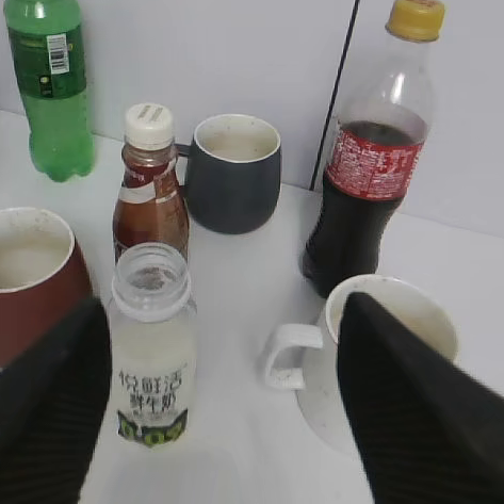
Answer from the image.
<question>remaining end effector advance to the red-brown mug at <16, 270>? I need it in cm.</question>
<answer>The red-brown mug at <16, 270>: 24 centimeters.</answer>
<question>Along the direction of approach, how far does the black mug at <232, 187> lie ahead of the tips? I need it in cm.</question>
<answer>Roughly 31 centimeters ahead of the tips.</answer>
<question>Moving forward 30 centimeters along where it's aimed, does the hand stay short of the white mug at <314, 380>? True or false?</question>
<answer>False</answer>
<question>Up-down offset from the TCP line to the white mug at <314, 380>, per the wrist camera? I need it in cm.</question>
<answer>I'd say 15 centimeters down.</answer>
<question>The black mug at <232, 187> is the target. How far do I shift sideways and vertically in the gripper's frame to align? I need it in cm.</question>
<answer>To center the black mug at <232, 187> on the tool axis, the gripper moves 1 centimeter right and 7 centimeters down.</answer>
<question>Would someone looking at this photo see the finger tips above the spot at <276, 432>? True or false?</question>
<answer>True.</answer>
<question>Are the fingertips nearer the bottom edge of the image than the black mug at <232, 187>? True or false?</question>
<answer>True.</answer>
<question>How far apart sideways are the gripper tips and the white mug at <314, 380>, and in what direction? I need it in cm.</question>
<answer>Around 6 centimeters right.</answer>
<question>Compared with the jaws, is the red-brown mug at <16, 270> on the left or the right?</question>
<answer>Left, no doubt.</answer>
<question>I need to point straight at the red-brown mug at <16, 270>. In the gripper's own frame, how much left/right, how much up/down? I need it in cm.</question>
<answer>The gripper should go 15 centimeters left and 11 centimeters down.</answer>
